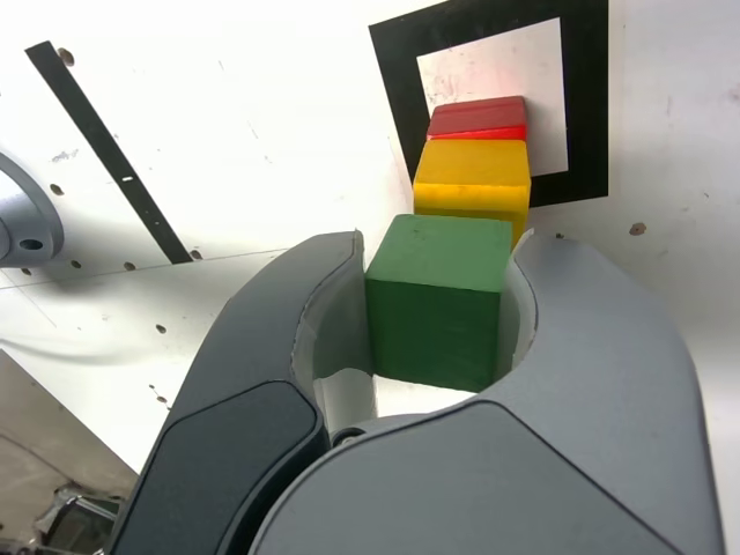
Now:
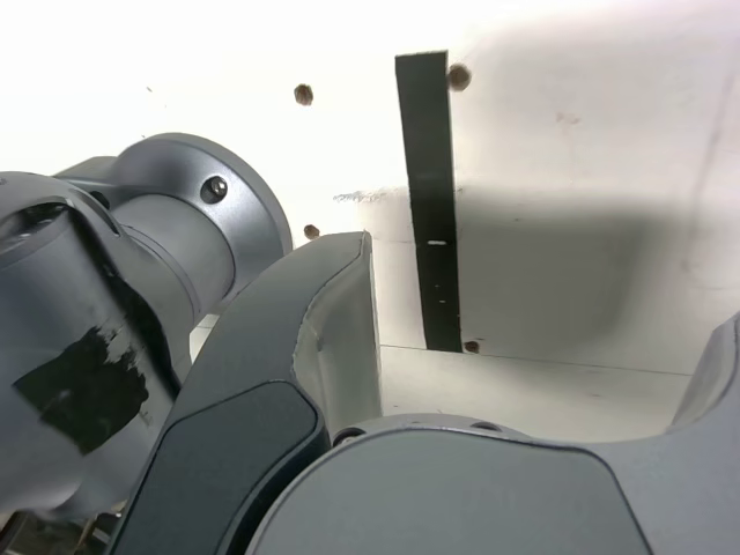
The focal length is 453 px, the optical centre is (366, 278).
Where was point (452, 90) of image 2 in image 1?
[68, 66]
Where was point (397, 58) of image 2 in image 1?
[26, 51]
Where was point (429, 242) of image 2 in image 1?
[123, 179]
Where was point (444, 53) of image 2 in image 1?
[48, 42]
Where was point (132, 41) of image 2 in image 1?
out of view
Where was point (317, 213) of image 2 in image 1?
[50, 174]
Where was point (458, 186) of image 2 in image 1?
[113, 133]
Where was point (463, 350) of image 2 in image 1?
[193, 259]
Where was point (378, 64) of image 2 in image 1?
[18, 57]
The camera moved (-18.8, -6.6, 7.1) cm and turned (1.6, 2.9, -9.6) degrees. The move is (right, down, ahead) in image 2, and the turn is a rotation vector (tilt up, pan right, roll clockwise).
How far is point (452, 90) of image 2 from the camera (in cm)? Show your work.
Same point in image 1: (68, 66)
Lens distortion: small
Corrected for the turn = (68, 66) rotated by (-1.6, -2.9, 9.6) degrees = (79, 25)
Shift in x = 79 - 452 = -373 px
Pixels from centre = 79 - 366 = -287 px
Depth = (focal length × move right - pixels from centre × move ahead) / shift = (453 × (-18.8) - (-287) × 7.1) / (-373) = (-8516.4 - (-2037.7)) / (-373) = -6478.7 / (-373) = 17.4 cm
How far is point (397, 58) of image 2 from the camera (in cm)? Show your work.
Same point in image 1: (26, 51)
Lens distortion: small
Corrected for the turn = (26, 51) rotated by (-1.6, -2.9, 9.6) degrees = (38, 2)
Shift in x = 38 - 397 = -359 px
Pixels from centre = 38 - 366 = -328 px
Depth = (focal length × move right - pixels from centre × move ahead) / shift = (453 × (-18.8) - (-328) × 7.1) / (-359) = (-8516.4 - (-2328.8)) / (-359) = -6187.6 / (-359) = 17.2 cm
